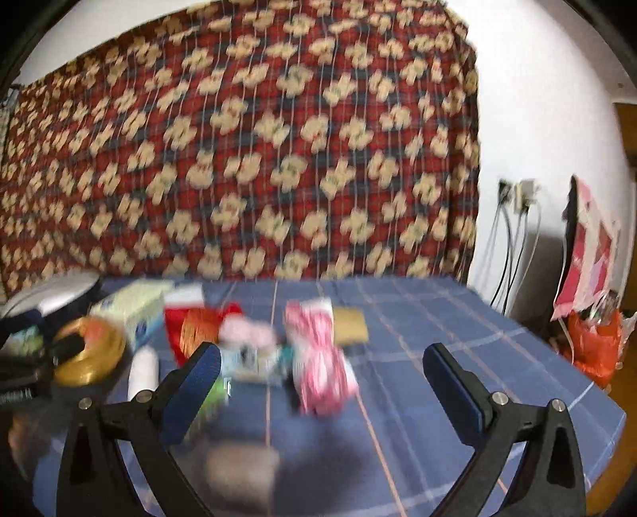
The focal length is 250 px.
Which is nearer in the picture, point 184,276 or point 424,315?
point 424,315

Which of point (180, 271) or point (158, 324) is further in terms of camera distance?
point (180, 271)

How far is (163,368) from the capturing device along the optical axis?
23.3 centimetres

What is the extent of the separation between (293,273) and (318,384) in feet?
1.274

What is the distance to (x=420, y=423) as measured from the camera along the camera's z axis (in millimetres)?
184

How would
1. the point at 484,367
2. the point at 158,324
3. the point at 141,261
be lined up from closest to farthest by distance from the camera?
the point at 484,367, the point at 158,324, the point at 141,261

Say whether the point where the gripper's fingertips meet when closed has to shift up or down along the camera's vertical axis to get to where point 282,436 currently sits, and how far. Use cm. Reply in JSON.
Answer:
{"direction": "down", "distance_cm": 10.2}

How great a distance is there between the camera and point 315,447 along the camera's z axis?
0.542 ft

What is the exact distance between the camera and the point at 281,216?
1.675 feet

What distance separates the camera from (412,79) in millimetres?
427

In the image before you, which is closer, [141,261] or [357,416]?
[357,416]

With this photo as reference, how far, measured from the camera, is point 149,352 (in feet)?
0.711

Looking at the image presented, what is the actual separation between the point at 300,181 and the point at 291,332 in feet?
1.197

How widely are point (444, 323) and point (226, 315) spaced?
1.109ft

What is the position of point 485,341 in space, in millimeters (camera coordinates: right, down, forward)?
(253, 105, 306)

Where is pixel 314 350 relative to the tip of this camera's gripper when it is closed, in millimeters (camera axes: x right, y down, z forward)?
(-7, 31, 78)

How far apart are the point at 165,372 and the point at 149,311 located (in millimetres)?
110

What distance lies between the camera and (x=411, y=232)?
56.3cm

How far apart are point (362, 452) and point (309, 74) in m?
0.623

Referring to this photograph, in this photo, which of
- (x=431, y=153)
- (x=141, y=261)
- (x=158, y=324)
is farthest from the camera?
(x=431, y=153)

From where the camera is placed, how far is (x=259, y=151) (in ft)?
1.467

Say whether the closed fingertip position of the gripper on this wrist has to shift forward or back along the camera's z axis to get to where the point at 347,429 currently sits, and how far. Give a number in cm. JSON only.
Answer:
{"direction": "forward", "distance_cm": 5.6}

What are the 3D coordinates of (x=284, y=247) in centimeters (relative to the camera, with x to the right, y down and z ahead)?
(-8.2, -5.9, 53.6)

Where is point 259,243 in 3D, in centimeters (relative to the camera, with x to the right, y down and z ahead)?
(-13.5, -6.6, 52.3)

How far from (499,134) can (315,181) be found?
0.616 meters

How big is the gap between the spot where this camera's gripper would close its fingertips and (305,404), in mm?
85

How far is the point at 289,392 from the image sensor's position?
229 mm
